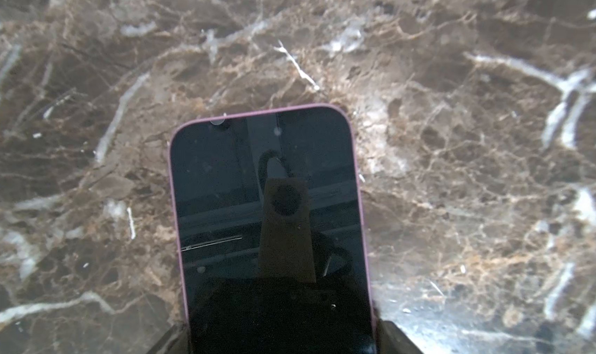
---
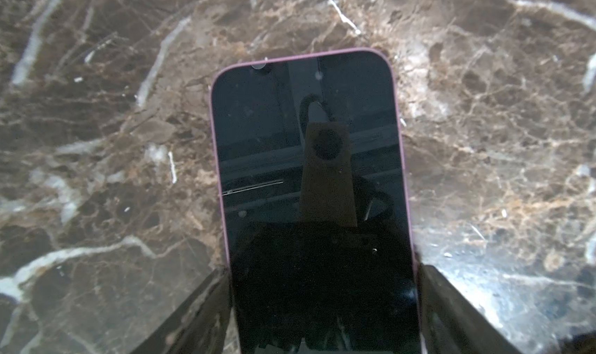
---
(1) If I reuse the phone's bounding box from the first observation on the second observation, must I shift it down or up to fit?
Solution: up
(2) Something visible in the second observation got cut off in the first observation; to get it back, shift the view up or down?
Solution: down
